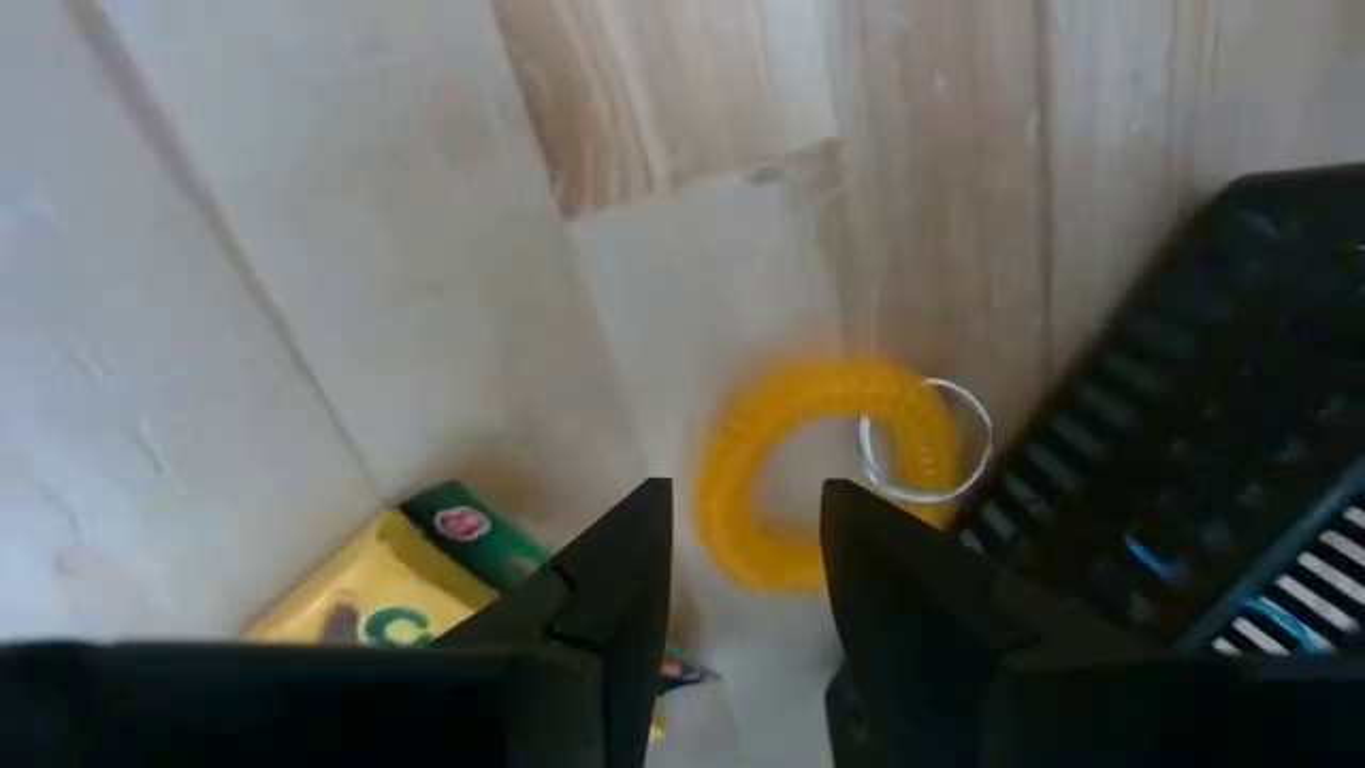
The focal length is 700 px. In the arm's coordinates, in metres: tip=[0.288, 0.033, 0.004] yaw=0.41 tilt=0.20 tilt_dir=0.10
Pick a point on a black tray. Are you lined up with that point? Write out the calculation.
Black tray: pixel (1259, 427)
Where the gripper would land: (726, 457)
Error right in the image ≈ 0.064 m
Error up in the image ≈ 0.019 m
Image right, in the arm's axes = (cos(yaw), sin(yaw)) = (cos(0.41), sin(0.41)) = (0.917, 0.399)
Image up, in the arm's axes = (-sin(yaw), cos(yaw)) = (-0.399, 0.917)
Move = error right × image right + error up × image up = 0.064 × (0.917, 0.399) + 0.019 × (-0.399, 0.917) = (0.051, 0.043) m
Target = tip + move = (0.288, 0.033) + (0.051, 0.043) = (0.339, 0.076) m
Length of the move = √(0.051² + 0.043²) = 0.067 m
Lined up (within 0.02 m)? 0.067 ≥ 0.02, so no
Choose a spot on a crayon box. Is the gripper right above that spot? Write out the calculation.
Crayon box: pixel (406, 598)
Where the gripper would land: (726, 457)
Error right in the image ≈ -0.055 m
Error up in the image ≈ -0.015 m
Image right, in the arm's axes = (cos(yaw), sin(yaw)) = (cos(0.41), sin(0.41)) = (0.917, 0.399)
Image up, in the arm's axes = (-sin(yaw), cos(yaw)) = (-0.399, 0.917)
Move = error right × image right + error up × image up = -0.055 × (0.917, 0.399) + (-0.015) × (-0.399, 0.917) = (-0.044, -0.036) m
Target = tip + move = (0.288, 0.033) + (-0.044, -0.036) = (0.244, -0.003) m
Length of the move = √((-0.044)² + (-0.036)²) = 0.057 m
Lined up (within 0.02 m)? 0.057 ≥ 0.02, so no
